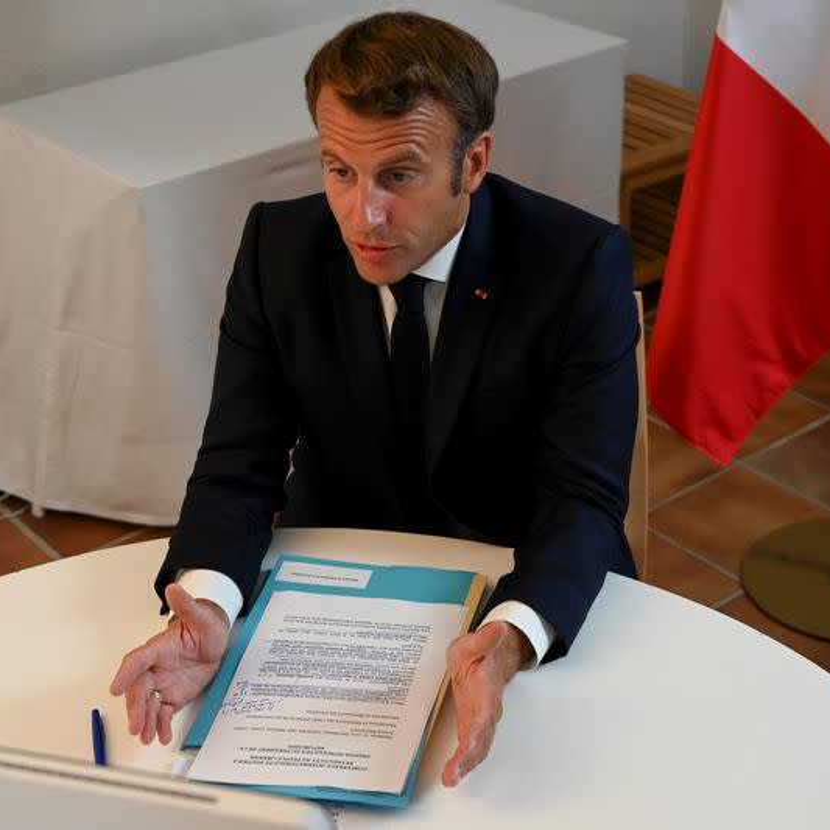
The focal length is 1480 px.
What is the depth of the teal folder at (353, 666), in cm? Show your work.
Edges: (370, 563), (286, 796)
True size across the view ≈ 24.0 cm
Size in the image = √((370 − 286)² + (796 − 563)²) = 248 px
Depth = focal length × true size / size in the image = 1480 × 24.0 / 248 = 143.2 cm
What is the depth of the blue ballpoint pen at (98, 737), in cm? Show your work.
Edges: (97, 708), (100, 766)
True size across the view ≈ 4.9 cm
Size in the image = √((100 − 97)² + (766 − 708)²) = 58 px
Depth = focal length × true size / size in the image = 1480 × 4.9 / 58 = 125.0 cm
